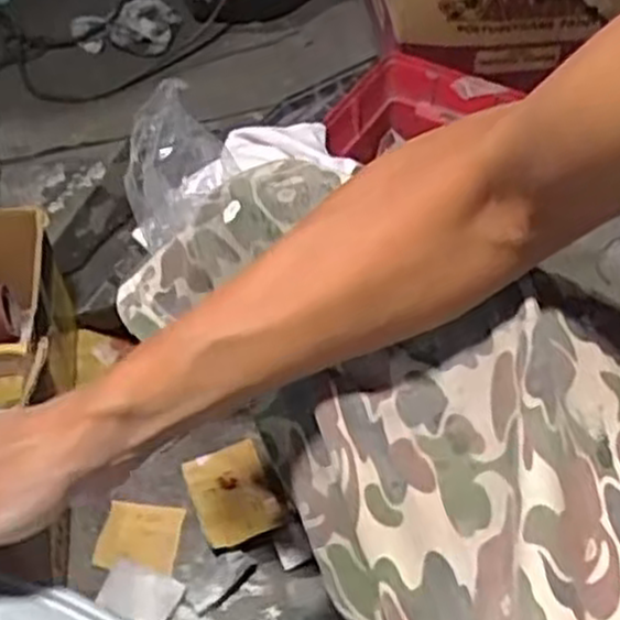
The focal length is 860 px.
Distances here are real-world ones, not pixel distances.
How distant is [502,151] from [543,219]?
0.126ft

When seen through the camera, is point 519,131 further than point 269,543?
No

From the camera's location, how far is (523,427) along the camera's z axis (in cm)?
40.3

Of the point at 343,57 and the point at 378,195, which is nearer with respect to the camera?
the point at 378,195

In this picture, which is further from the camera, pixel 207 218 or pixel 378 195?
pixel 207 218

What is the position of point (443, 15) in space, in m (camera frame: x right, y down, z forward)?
(0.167, -0.368, 1.055)

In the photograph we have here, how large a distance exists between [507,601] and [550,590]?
4.1cm

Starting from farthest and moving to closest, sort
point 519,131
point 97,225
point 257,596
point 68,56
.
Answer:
point 68,56, point 97,225, point 257,596, point 519,131

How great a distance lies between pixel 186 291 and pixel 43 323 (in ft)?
1.254

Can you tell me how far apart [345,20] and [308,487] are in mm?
997

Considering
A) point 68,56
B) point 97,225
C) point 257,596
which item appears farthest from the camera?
point 68,56

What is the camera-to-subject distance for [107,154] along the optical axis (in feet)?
3.654

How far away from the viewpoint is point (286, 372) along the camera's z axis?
41.4 centimetres

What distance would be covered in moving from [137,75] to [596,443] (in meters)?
0.980

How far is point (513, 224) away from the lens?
400mm

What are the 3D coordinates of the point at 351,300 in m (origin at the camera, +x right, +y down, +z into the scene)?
(0.019, -0.005, 0.398)

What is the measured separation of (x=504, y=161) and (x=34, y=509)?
0.261m

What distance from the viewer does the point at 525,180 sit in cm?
37.5

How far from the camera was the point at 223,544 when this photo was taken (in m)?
0.774

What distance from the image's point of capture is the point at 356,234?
39.7 centimetres

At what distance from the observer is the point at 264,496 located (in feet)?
2.688

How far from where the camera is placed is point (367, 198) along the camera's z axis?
1.314ft

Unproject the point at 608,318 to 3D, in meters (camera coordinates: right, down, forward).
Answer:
(0.161, 0.004, 0.469)
